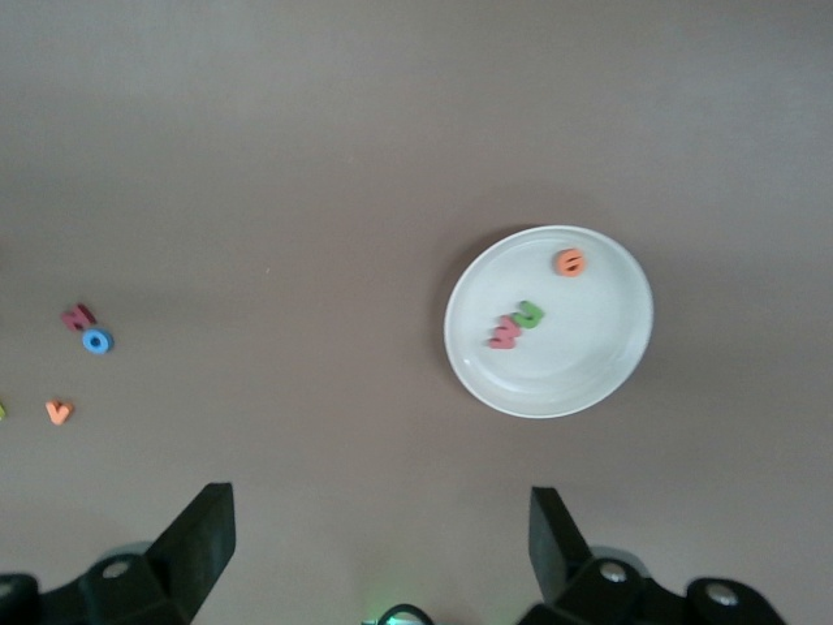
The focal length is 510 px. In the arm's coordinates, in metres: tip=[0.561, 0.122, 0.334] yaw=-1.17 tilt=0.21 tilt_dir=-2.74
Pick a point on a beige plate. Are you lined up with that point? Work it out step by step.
Beige plate: pixel (599, 352)
Where the gripper would land: (404, 263)
Gap right in the picture ≈ 0.197 m
Gap up in the picture ≈ -0.092 m
Picture right, in the arm's axes = (cos(yaw), sin(yaw)) = (cos(-1.17), sin(-1.17)) = (0.390, -0.921)
Picture up, in the arm's axes = (-sin(yaw), cos(yaw)) = (0.921, 0.390)
Move = gap right · picture right + gap up · picture up = 0.197 · (0.390, -0.921) + (-0.092) · (0.921, 0.390) = (-0.008, -0.217) m
Goal = tip + move = (0.561, 0.122) + (-0.008, -0.217) = (0.553, -0.095) m
Length of the move = √((-0.008)² + (-0.217)²) = 0.217 m
Lined up (within 0.02 m)? 0.217 ≥ 0.02, so no
